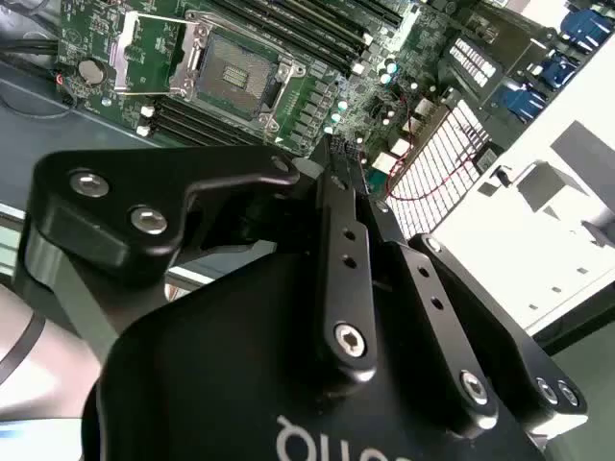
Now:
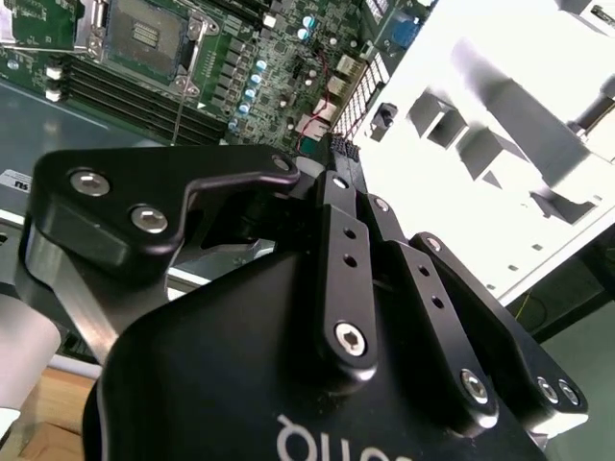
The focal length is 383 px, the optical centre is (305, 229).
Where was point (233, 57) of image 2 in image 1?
[316, 97]
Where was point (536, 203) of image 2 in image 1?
[588, 231]
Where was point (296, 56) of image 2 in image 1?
[375, 97]
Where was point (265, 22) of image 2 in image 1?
[354, 69]
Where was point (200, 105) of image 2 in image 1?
[278, 139]
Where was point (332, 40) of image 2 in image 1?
[413, 85]
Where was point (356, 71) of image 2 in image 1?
[434, 113]
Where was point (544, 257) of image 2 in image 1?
[588, 281]
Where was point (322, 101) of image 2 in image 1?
[401, 141]
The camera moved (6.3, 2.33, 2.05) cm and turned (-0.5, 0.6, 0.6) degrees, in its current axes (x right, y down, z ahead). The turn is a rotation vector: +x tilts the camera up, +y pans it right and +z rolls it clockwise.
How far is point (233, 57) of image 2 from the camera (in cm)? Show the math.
Match in image 1: (316, 97)
Lens distortion: small
Corrected for the turn = (316, 97) rotated by (0.5, -0.6, -0.6) degrees = (311, 93)
Disparity in x = 311 − 233 = 78 px
Pixels from centre = 311 − 305 = 6 px
Depth = (focal length × move right − pixels from centre × move ahead) / disparity = (383 × 6.3 − 6 × 2.05) / 78 = (2412.9 − 12.3) / 78 = 2400.6 / 78 = 30.8 cm
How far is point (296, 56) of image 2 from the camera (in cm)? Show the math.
Match in image 1: (375, 97)
Lens distortion: small
Corrected for the turn = (375, 97) rotated by (0.5, -0.6, -0.6) degrees = (370, 93)
Disparity in x = 370 − 296 = 74 px
Pixels from centre = 370 − 305 = 65 px
Depth = (focal length × move right − pixels from centre × move ahead) / disparity = (383 × 6.3 − 65 × 2.05) / 74 = (2412.9 − 133.25) / 74 = 2279.65 / 74 = 30.8 cm
